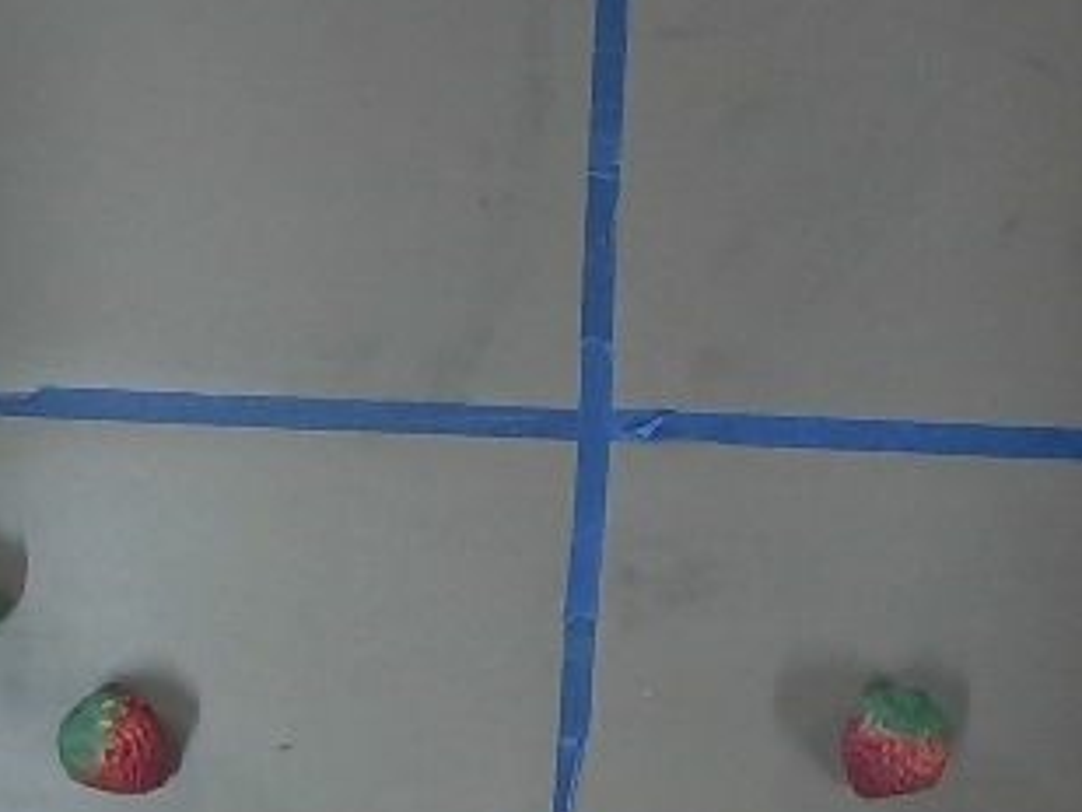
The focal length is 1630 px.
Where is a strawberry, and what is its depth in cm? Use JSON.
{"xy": [901, 733], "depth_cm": 49.2}
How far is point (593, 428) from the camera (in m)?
0.506
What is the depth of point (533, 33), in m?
0.489
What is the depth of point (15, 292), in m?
0.503
